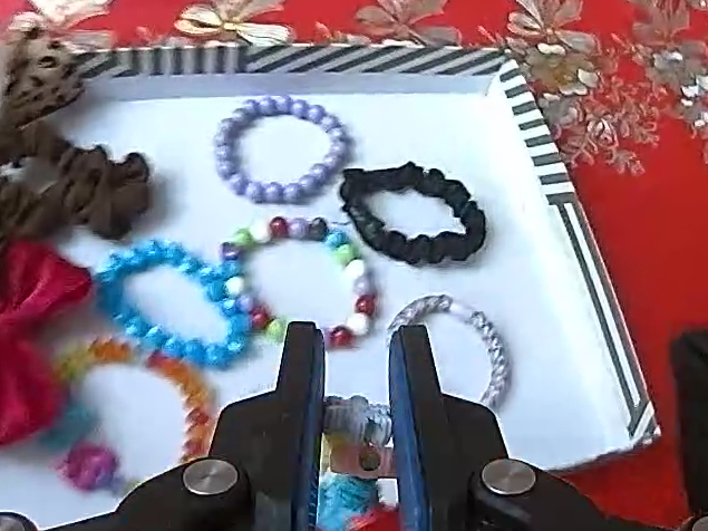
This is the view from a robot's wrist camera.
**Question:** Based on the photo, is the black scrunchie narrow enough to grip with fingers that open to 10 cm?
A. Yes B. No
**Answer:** A.

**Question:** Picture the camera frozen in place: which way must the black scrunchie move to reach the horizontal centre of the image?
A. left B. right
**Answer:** A.

